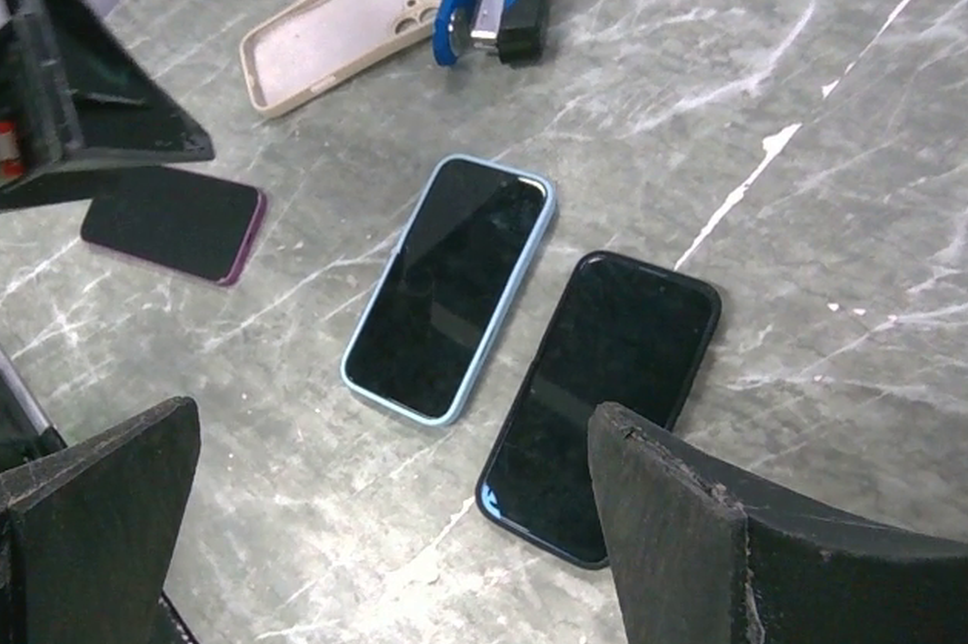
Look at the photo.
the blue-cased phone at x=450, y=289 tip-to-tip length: 15.2 cm
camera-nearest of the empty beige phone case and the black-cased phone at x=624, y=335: the black-cased phone
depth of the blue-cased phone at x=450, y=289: 37.3 cm
